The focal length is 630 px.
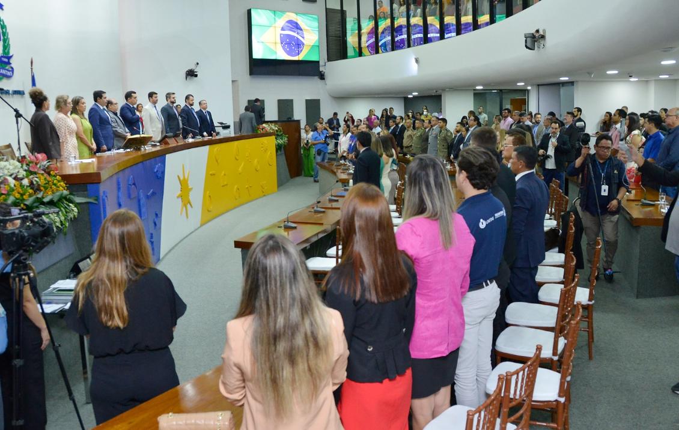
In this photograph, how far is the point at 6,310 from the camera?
3125 millimetres

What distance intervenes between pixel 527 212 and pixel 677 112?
11.0ft

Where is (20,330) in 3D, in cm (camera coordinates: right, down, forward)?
(-149, 54, 296)

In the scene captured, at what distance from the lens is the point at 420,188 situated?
284cm

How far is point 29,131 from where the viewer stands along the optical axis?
31.7 ft

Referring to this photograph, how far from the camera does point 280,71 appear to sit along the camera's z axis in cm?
2247

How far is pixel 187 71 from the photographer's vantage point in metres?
14.5

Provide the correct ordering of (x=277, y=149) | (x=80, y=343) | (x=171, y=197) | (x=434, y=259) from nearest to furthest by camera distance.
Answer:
(x=434, y=259), (x=80, y=343), (x=171, y=197), (x=277, y=149)

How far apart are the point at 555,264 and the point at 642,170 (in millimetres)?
1026

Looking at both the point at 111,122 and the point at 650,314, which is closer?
the point at 650,314

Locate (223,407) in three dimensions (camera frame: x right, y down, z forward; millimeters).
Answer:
(-461, 768, 2529)

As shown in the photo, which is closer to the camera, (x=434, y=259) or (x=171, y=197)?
(x=434, y=259)

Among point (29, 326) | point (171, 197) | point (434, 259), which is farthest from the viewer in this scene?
point (171, 197)

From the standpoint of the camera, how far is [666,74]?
15492 mm

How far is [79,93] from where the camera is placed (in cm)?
1088

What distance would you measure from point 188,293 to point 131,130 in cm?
443

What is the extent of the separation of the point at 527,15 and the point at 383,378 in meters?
11.3

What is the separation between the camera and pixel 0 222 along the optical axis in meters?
2.86

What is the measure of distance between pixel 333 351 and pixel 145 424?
0.85 metres

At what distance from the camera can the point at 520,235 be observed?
13.9 feet

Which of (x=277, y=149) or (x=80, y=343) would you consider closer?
(x=80, y=343)

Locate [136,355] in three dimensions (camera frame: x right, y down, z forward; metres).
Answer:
(-0.84, 0.58, 2.63)

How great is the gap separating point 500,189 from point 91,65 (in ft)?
31.8
